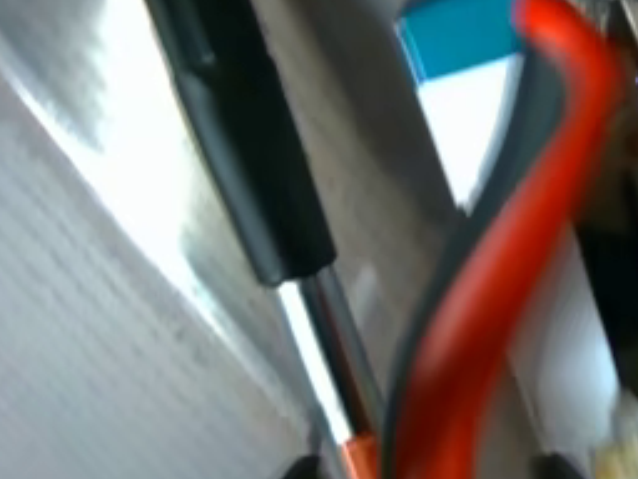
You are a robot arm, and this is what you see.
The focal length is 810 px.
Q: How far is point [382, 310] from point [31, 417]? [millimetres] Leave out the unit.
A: 83
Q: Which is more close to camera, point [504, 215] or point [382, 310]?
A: point [504, 215]
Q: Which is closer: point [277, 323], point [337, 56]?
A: point [337, 56]
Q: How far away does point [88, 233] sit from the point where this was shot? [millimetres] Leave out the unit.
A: 154
